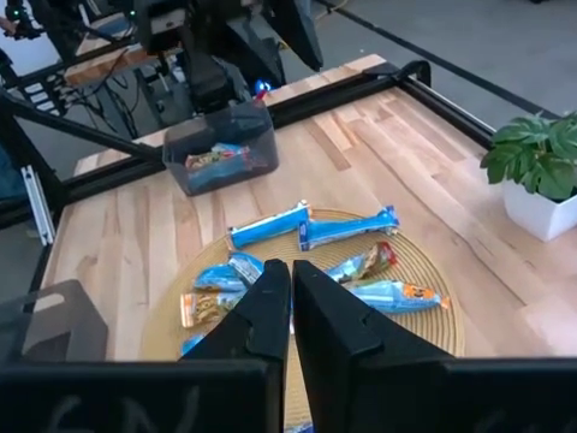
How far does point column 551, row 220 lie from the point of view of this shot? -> 43 centimeters
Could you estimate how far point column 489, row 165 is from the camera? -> 43 centimeters
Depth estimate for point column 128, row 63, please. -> 155 centimeters
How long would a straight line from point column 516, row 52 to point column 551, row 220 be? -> 261 centimeters
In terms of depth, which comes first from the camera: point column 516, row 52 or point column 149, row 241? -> point column 149, row 241
